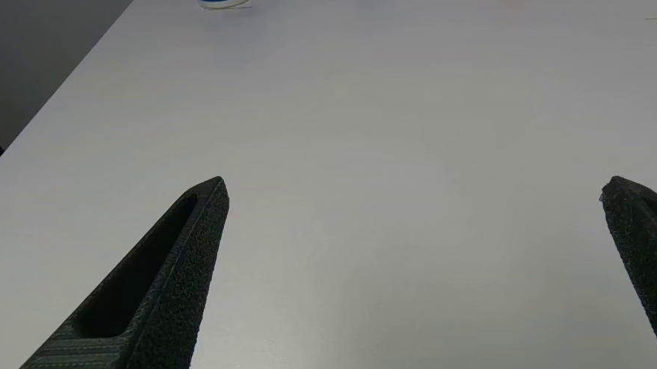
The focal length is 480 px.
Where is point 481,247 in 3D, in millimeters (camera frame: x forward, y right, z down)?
(248, 82, 34)

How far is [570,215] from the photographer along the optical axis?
254mm

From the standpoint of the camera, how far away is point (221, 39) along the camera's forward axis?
469 mm

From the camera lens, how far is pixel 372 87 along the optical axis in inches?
14.68

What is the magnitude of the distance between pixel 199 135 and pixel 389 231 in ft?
0.55

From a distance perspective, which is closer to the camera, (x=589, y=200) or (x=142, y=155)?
(x=589, y=200)

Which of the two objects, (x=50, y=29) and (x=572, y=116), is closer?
(x=572, y=116)

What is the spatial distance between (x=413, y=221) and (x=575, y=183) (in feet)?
0.33

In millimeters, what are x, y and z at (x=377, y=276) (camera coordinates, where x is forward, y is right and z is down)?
(245, 26, 47)

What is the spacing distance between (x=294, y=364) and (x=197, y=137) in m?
0.20

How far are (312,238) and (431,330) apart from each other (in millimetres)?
86

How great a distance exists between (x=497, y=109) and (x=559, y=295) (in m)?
0.16

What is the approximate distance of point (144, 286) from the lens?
0.09 m

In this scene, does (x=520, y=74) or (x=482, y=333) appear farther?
(x=520, y=74)

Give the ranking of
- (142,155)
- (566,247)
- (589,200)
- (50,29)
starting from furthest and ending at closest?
(50,29), (142,155), (589,200), (566,247)

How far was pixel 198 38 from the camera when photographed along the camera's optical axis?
0.47 metres

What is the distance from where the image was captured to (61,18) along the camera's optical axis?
0.77m

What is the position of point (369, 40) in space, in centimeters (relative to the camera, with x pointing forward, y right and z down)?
(43.0, 3.8, -12.8)

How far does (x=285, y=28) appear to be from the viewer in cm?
46.9

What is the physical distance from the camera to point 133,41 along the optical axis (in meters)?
0.49

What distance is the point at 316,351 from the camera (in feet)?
0.72

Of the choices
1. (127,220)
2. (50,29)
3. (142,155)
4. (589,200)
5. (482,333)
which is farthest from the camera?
(50,29)

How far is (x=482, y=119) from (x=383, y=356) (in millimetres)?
187
